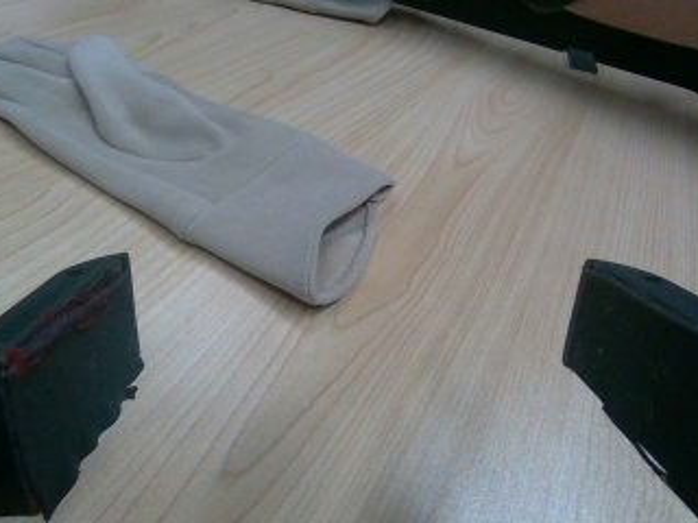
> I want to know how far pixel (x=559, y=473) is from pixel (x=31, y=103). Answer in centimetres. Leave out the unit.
26.4
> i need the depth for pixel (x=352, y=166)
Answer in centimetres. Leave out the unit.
21.7
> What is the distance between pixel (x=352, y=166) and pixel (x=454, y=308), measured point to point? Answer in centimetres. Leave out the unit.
8.2
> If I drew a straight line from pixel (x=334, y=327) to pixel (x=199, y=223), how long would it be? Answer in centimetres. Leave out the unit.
6.7
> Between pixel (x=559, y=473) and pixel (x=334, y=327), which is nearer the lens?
pixel (x=559, y=473)
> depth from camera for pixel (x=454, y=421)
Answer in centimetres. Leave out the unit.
14.1
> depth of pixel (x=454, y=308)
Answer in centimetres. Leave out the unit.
17.4
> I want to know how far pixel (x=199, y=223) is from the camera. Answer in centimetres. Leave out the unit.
17.7
